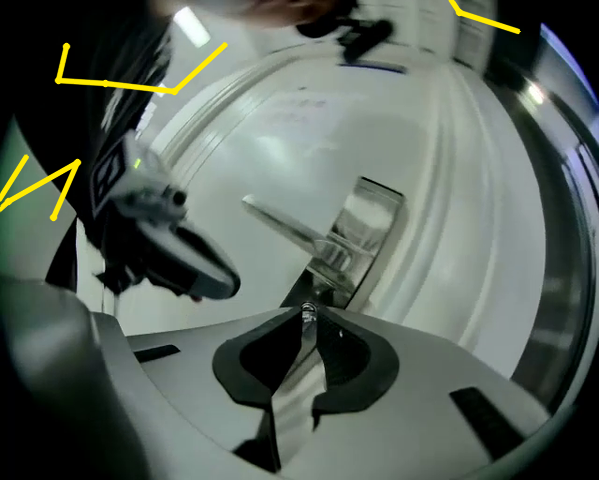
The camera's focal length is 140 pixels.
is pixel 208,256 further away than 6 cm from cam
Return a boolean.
True

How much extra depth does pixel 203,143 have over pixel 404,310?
27.4 cm

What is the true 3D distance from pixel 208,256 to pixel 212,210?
18.4 cm

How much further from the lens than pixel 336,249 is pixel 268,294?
7.3 cm

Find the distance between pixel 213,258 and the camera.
12.6 cm

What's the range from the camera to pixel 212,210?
26.8 cm

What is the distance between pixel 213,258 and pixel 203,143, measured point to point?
51.5 cm

